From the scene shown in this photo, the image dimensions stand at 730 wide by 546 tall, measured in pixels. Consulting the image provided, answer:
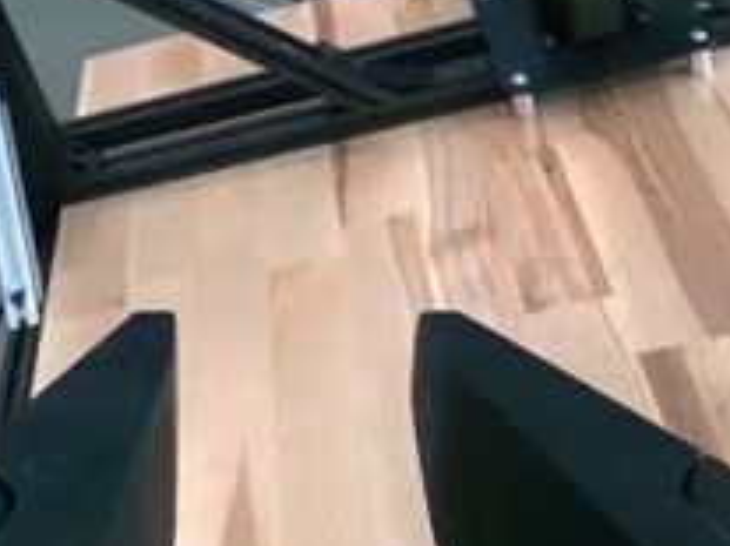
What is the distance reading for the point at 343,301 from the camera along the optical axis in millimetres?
630

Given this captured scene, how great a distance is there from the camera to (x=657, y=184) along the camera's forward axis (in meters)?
0.645

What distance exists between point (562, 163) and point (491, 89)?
0.247 ft

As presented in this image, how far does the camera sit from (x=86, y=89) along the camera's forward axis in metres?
0.846

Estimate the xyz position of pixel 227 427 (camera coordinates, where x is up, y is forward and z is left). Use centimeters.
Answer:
(-7.7, 58.2, 7.1)

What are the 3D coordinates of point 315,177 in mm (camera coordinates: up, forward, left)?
(60, 714, 32)

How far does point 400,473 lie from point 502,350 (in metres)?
0.453

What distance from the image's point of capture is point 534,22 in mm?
736

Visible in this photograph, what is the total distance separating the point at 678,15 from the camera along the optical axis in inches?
28.05

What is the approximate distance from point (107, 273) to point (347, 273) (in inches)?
6.02

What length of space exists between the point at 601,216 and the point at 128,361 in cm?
56.4

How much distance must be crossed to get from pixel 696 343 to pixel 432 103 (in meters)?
0.237

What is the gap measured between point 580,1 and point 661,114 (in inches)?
3.25

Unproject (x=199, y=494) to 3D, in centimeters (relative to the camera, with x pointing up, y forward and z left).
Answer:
(-10.6, 55.7, 8.1)

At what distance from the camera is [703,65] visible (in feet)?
2.331

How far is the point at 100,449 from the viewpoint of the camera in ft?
0.247

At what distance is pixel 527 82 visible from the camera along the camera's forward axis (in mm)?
700

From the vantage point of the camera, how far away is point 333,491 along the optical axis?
0.542 meters
